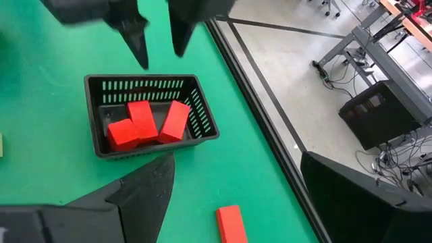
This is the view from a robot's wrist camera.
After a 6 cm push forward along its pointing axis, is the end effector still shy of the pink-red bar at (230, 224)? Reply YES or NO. YES
